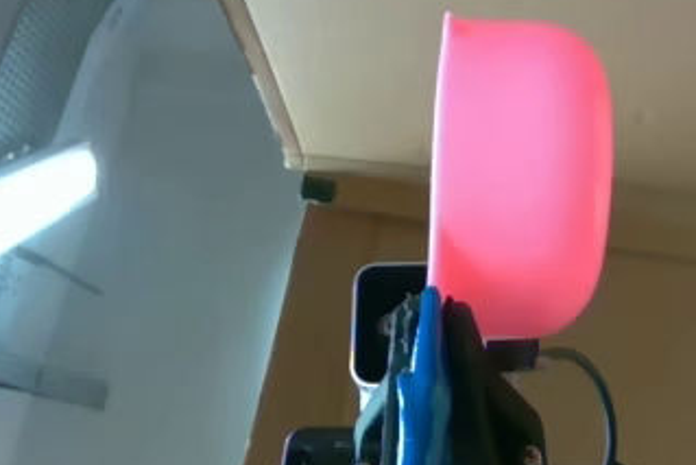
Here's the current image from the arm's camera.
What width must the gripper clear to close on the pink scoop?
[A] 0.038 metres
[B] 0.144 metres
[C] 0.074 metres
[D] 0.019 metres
A
